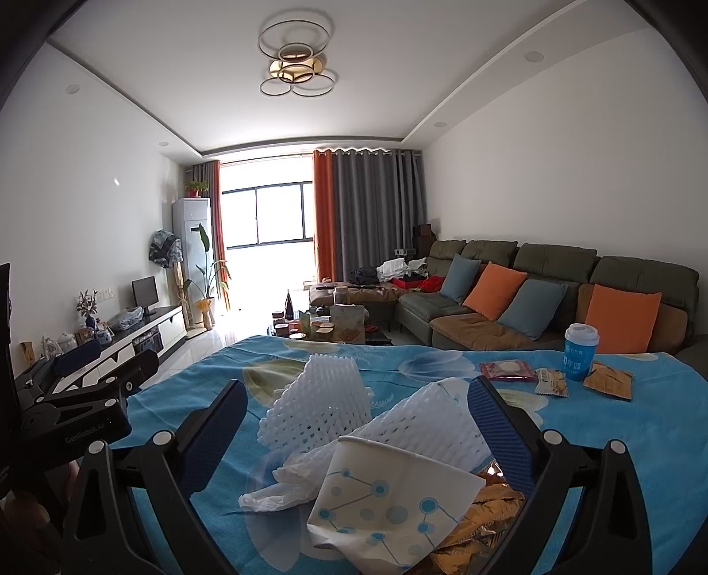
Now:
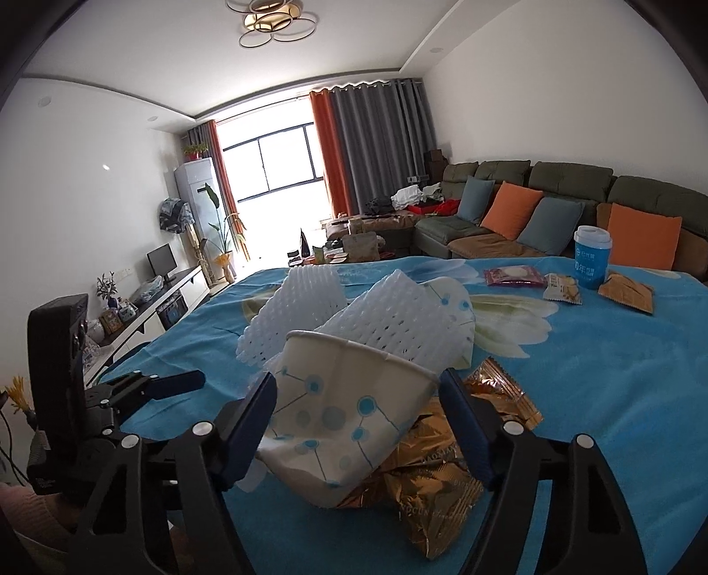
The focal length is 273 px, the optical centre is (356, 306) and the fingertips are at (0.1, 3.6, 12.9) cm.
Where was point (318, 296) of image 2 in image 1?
[340, 387]
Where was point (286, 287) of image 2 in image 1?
[308, 374]
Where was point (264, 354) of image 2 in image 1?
[286, 439]
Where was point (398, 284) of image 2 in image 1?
[435, 397]
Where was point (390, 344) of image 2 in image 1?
[431, 449]
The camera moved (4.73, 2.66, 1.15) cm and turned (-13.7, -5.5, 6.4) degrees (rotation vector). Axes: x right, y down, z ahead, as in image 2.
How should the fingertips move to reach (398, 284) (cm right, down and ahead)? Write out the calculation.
In image 1: (435, 397)
Lens distortion: too large to triangulate
Estimated depth ≈ 17.1 cm
Right of the camera = (x - centre x) · depth / focal length = (398 - 356) · 17.1 / 273 = 2.6 cm
Down from the camera = (y - centre y) · depth / focal length = (284 - 306) · 17.1 / 273 = -1.4 cm
From the fingertips = (right, down, depth) - fingertips = (2.6, -1.4, 17.1) - (0.1, 3.6, 12.9) = (2.5, -5.0, 4.2) cm
Would the fingertips close on that exact spot? no
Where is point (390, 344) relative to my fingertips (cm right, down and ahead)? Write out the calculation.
In image 1: (431, 449)
Lens distortion: too large to triangulate
Estimated depth ≈ 15.1 cm
Right of the camera = (x - centre x) · depth / focal length = (390 - 356) · 15.1 / 273 = 1.9 cm
Down from the camera = (y - centre y) · depth / focal length = (344 - 306) · 15.1 / 273 = 2.1 cm
From the fingertips = (right, down, depth) - fingertips = (1.9, 2.1, 15.1) - (0.1, 3.6, 12.9) = (1.8, -1.5, 2.2) cm
Would the fingertips close on that exact spot? no
